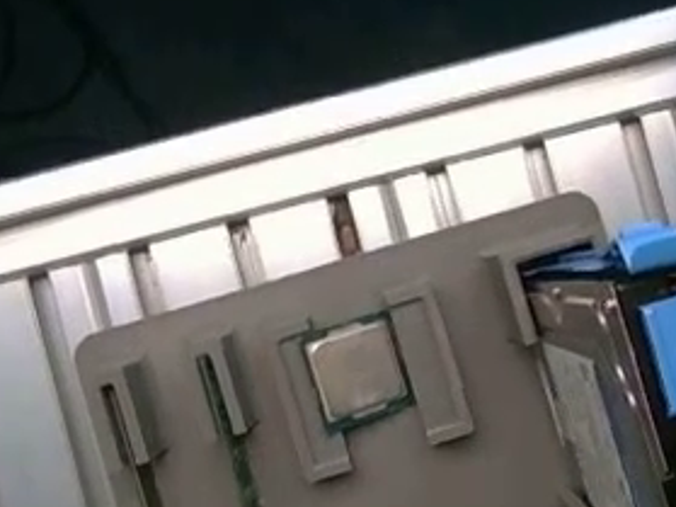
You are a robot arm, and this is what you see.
The surface at [149, 59] — depth? Round it.

That's 48 in.

What's the depth of the surface at [8, 433] in this frame? Round it.

About 15 in.

What's the depth of the surface at [86, 35] in this frame? Round it.

About 48 in.

